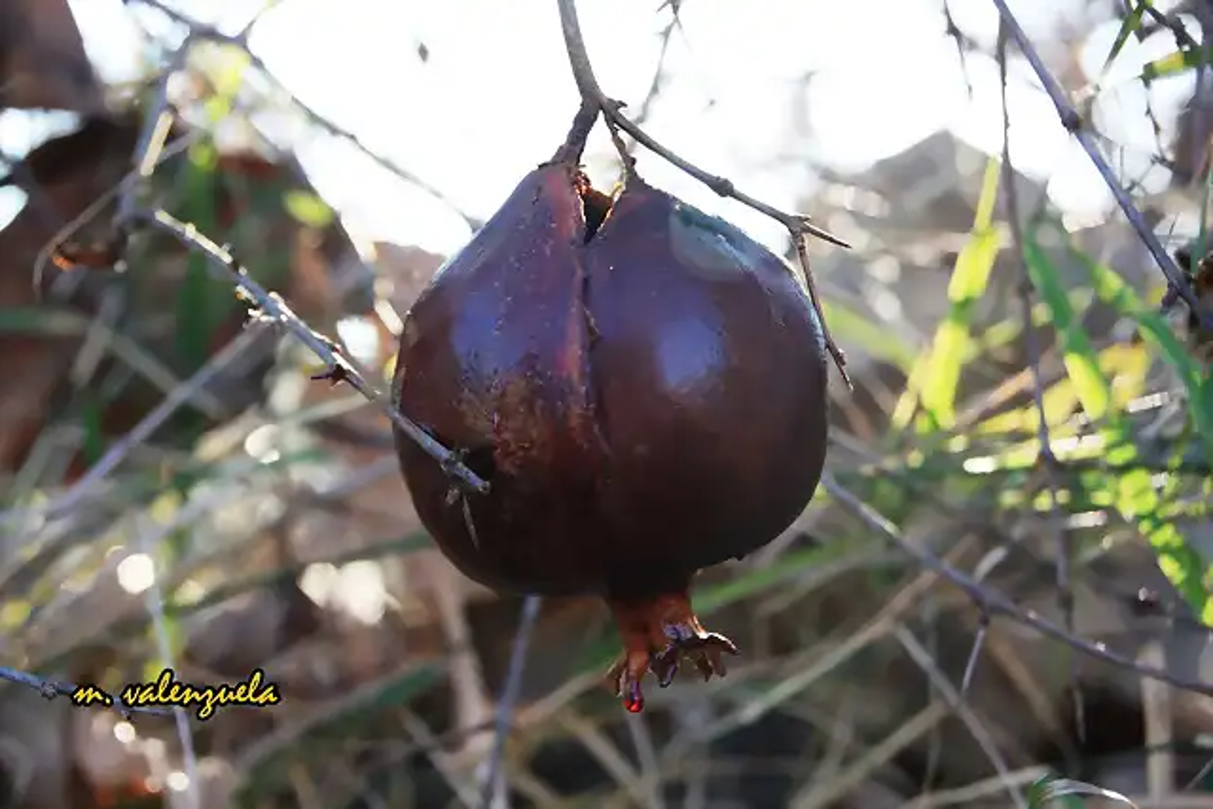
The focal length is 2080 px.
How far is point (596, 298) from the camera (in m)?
0.35
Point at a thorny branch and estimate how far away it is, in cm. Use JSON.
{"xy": [306, 336], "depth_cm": 37.9}
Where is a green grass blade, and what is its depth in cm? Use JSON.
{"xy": [961, 307], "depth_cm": 55.5}
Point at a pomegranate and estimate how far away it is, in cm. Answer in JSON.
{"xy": [613, 404], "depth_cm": 34.5}
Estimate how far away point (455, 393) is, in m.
0.35
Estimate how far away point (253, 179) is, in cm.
71.1
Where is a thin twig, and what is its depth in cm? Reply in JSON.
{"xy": [1037, 398], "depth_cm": 48.8}
